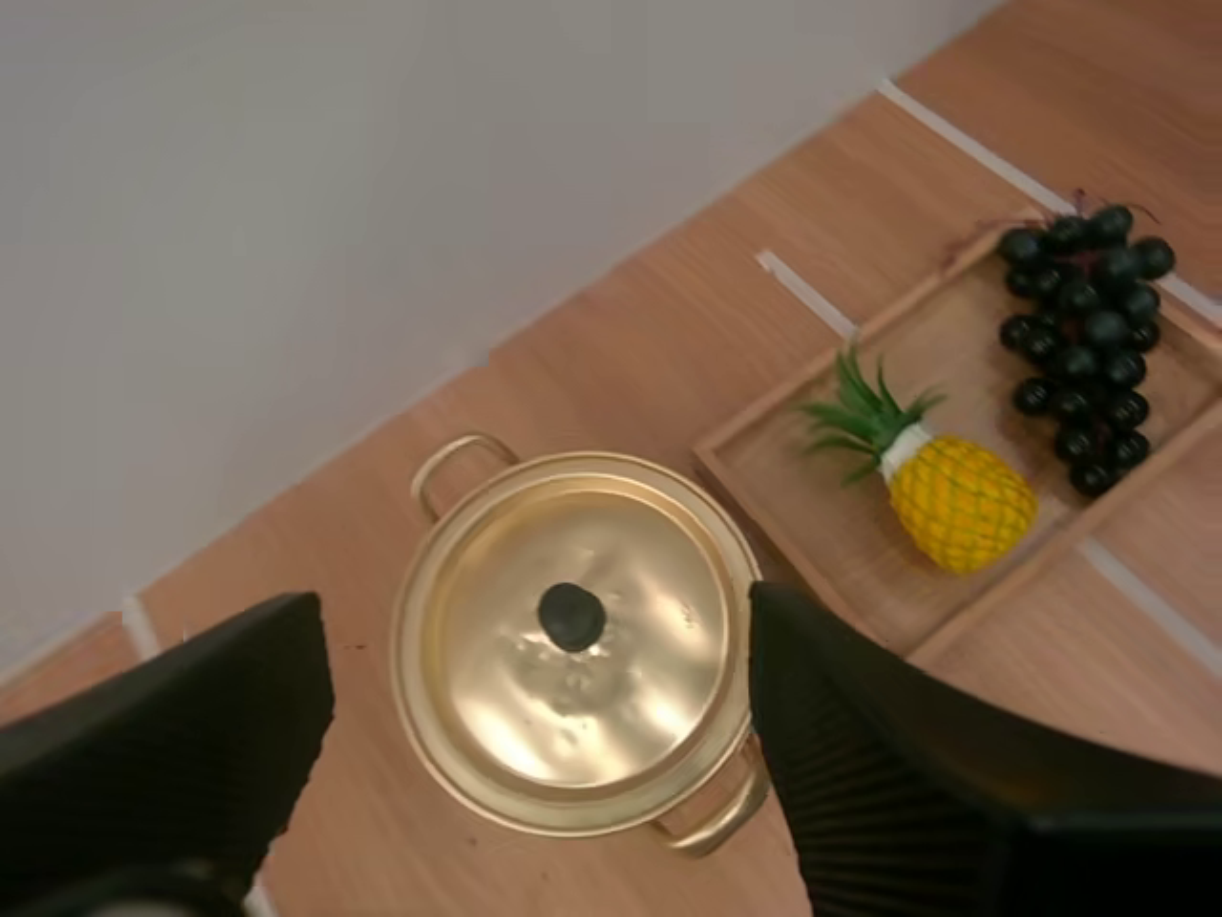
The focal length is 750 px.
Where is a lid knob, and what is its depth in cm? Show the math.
Position in the image: (569, 610)
Edges: (557, 644), (584, 590)
Size in the image = √((584 − 557)² + (644 − 590)²) = 60 px
True size ≈ 2.5 cm
Depth = focal length × true size ÷ size in the image = 750 × 2.5 ÷ 60 = 31.2 cm
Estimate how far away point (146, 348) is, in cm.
33.1
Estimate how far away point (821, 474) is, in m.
0.411
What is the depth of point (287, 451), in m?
0.435
